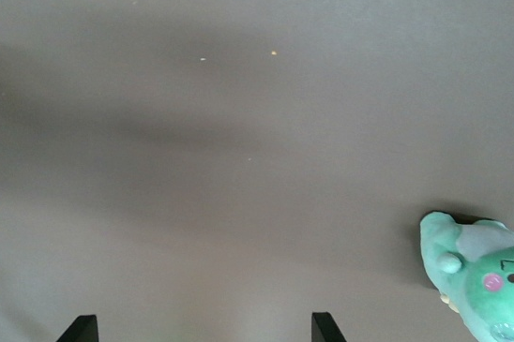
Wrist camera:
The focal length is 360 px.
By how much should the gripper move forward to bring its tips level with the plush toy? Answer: Around 18.4 cm.
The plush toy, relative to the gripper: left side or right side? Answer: Right.
